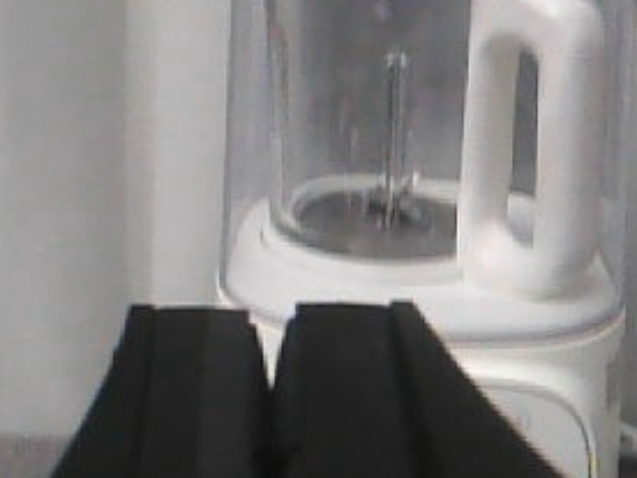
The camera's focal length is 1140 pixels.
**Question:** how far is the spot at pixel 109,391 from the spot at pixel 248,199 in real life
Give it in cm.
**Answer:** 51.8 cm

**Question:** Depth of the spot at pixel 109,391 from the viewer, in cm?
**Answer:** 9.8 cm

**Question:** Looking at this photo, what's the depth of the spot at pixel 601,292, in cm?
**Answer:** 54.4 cm

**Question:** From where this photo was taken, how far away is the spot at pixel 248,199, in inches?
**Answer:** 24.2 in

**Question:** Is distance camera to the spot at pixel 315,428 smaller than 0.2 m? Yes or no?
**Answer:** yes

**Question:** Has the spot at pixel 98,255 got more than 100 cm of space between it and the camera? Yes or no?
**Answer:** no

